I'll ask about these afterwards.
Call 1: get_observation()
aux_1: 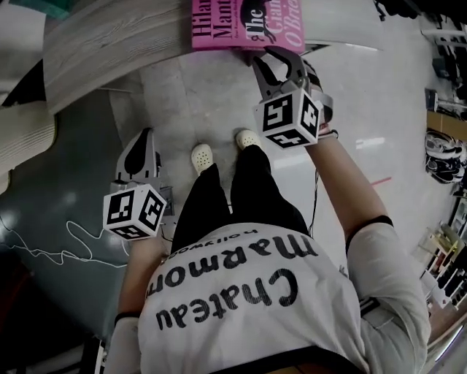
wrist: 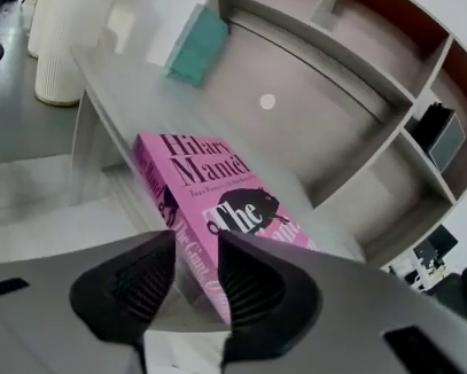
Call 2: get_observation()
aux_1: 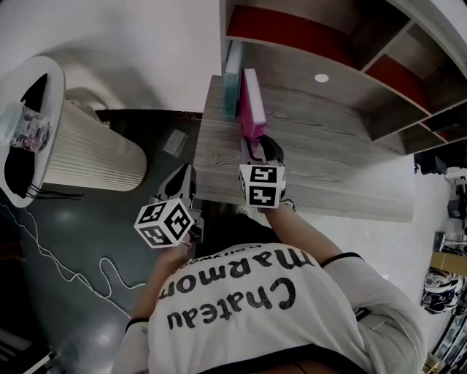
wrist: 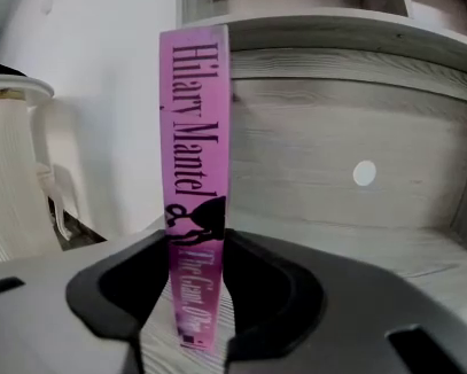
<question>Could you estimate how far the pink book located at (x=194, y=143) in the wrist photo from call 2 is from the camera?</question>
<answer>about 3.0 inches</answer>
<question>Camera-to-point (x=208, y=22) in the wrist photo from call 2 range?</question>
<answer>about 6.4 inches</answer>
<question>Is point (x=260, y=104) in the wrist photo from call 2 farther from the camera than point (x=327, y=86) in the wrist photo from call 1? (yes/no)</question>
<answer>no</answer>
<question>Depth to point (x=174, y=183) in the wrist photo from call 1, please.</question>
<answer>about 6.4 inches</answer>
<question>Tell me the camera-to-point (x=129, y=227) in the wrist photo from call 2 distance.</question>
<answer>about 22.8 inches</answer>
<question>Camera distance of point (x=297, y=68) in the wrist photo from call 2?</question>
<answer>about 10.3 inches</answer>
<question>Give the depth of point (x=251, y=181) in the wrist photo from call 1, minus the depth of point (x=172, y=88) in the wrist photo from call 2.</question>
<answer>7.7 inches</answer>
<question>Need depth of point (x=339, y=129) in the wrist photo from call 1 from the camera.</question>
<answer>about 18.4 inches</answer>
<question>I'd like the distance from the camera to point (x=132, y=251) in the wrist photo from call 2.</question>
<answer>about 2.8 inches</answer>
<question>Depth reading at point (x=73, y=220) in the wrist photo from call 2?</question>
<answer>about 30.5 inches</answer>
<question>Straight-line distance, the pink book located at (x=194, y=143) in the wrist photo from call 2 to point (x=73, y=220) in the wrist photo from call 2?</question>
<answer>about 46.1 inches</answer>
